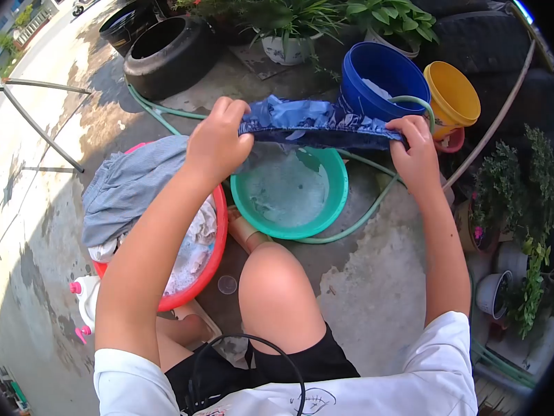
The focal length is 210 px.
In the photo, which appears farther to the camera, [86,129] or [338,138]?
[86,129]

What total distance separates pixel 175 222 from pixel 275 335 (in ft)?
0.664

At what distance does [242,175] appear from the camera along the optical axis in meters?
0.669

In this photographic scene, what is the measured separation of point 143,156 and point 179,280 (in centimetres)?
42.8

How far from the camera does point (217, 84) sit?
862 mm

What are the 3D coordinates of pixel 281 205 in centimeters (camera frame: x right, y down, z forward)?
(1.5, -0.8, 72.7)

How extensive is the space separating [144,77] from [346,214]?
1079 millimetres

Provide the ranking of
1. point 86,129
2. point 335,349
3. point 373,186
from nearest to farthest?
point 335,349 → point 373,186 → point 86,129

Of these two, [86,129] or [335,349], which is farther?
[86,129]

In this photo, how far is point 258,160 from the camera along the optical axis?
73.0cm

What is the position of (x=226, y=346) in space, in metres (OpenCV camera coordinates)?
(-0.184, 0.526, 0.666)

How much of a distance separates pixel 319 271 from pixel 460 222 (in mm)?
658

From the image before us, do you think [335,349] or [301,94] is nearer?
[335,349]

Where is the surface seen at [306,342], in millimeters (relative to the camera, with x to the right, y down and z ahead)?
(45, 193, 261)

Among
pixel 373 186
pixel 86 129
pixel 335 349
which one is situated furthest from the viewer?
pixel 86 129

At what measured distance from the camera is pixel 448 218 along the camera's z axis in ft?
0.759

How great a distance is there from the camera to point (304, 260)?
749 millimetres

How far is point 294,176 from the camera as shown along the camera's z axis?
2.420 ft

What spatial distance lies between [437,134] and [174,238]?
977 mm

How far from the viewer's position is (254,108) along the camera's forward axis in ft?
1.734

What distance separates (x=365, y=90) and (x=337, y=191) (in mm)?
338

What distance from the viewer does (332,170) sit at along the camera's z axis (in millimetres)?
702

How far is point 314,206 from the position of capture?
0.734 metres
